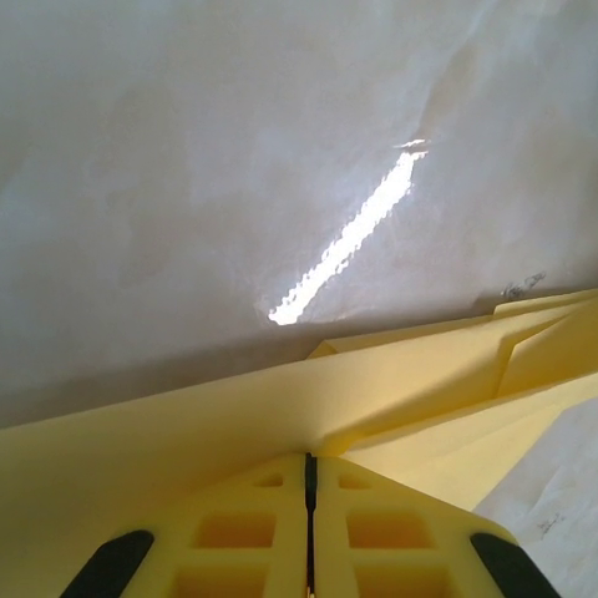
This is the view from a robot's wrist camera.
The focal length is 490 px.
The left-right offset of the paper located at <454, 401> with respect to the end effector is 3.0 cm right.
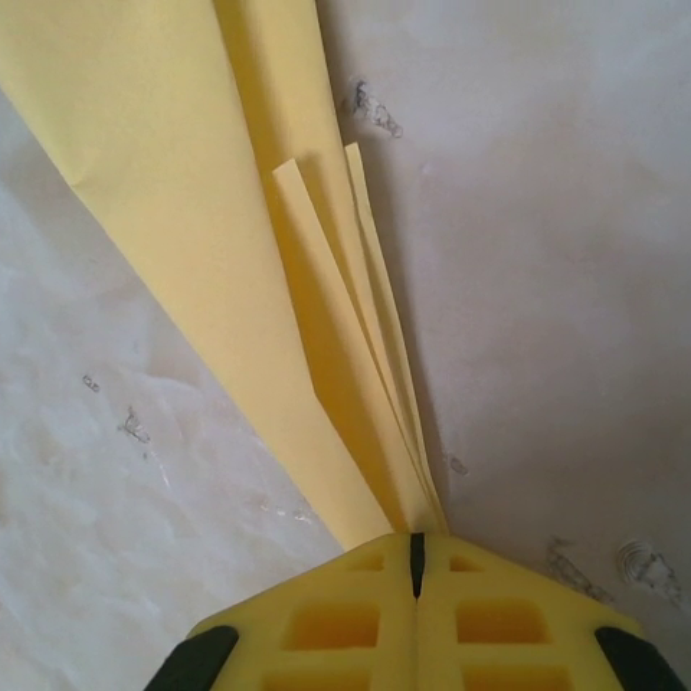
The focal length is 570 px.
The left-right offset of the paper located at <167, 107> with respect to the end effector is 4.5 cm left.
